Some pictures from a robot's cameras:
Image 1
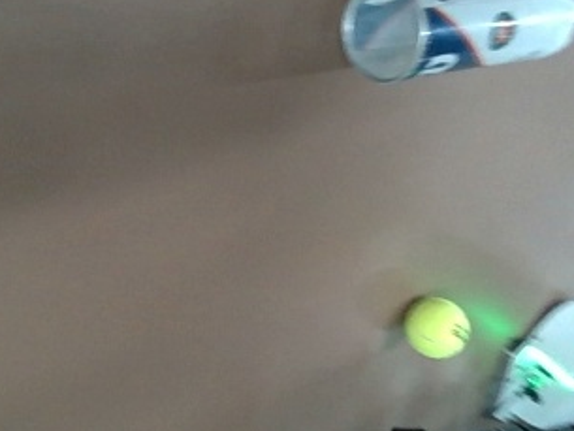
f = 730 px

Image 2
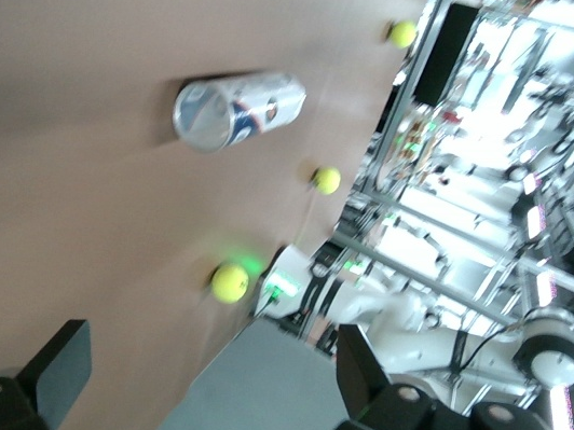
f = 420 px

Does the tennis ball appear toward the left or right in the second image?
right
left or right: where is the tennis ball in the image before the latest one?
right
